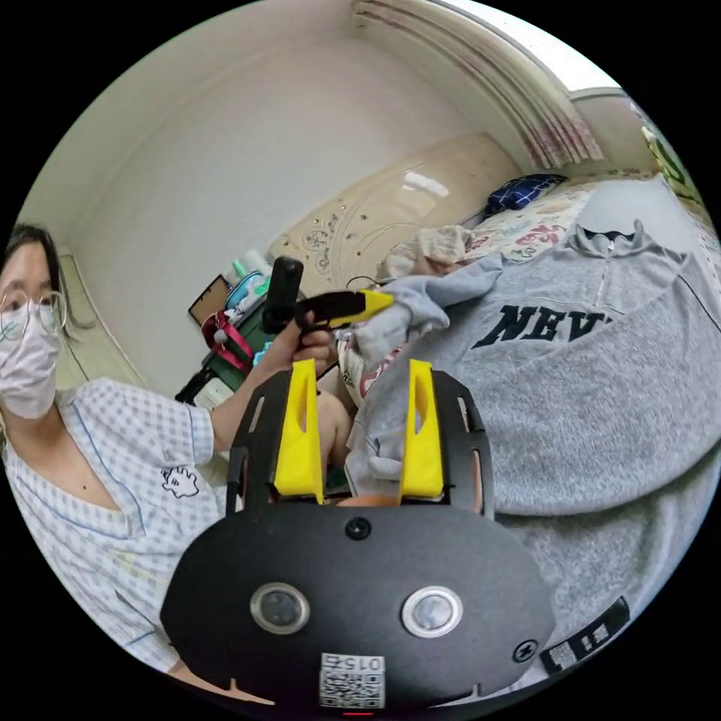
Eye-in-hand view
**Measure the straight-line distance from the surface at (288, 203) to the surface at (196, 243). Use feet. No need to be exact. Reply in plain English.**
roughly 3 feet

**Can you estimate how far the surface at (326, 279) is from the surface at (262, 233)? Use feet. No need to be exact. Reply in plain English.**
roughly 2 feet

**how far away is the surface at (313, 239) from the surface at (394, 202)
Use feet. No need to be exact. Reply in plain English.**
Close to 2 feet.

